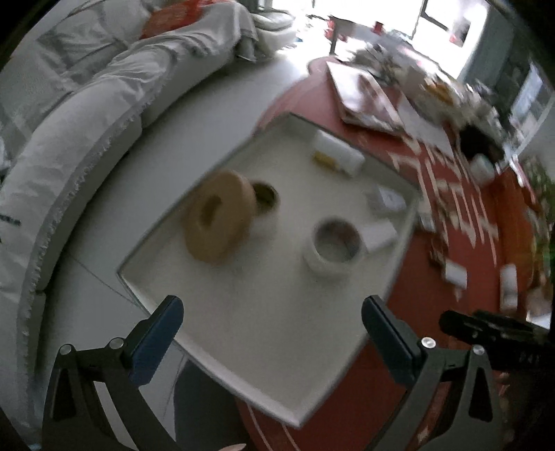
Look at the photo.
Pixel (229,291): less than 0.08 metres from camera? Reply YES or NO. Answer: NO
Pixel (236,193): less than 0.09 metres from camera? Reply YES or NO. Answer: NO
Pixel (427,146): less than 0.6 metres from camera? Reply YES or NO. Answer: YES
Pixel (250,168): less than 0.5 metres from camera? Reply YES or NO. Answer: YES
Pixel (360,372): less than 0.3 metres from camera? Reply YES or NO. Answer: YES
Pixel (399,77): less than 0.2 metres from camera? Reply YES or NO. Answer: NO
